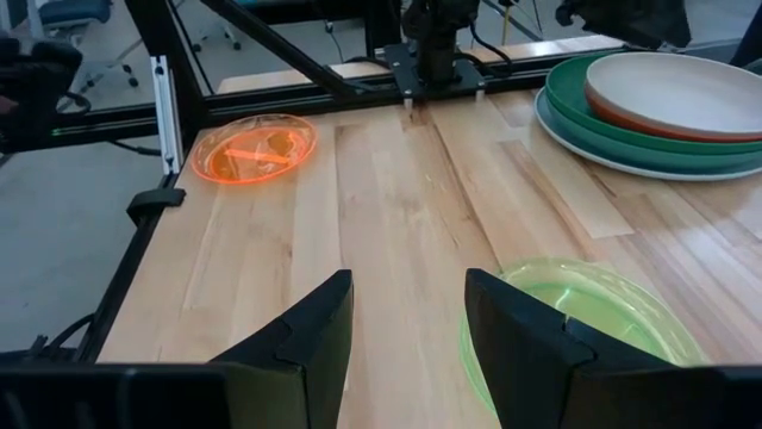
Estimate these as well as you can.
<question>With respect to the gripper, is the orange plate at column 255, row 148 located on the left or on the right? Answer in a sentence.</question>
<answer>With the gripper as reference, the orange plate at column 255, row 148 sits to the left.</answer>
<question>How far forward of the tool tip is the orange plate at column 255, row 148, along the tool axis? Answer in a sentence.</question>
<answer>Ignoring sideways offset, the orange plate at column 255, row 148 is ahead of the fingertips along the approach axis by 0.398 metres.</answer>
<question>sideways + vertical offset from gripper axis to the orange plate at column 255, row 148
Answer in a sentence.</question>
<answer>Move the gripper 0.169 metres to the left and 0.035 metres down.</answer>
